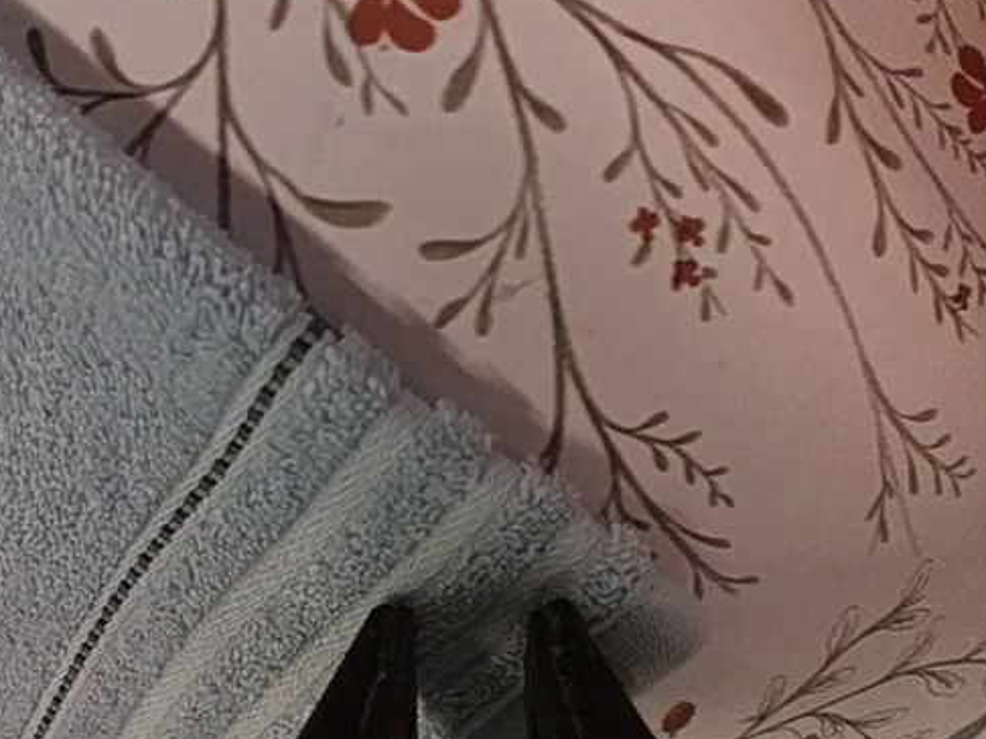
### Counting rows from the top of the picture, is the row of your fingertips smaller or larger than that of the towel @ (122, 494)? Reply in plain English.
The row number is larger for the fingertips.

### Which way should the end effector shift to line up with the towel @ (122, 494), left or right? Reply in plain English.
To center on the towel @ (122, 494), the arm must translate left.

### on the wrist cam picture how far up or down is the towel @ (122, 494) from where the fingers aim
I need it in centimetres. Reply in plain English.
In the eye-in-hand camera, the up/down gap between the gripper's aim and the towel @ (122, 494) is 2.4 cm up.

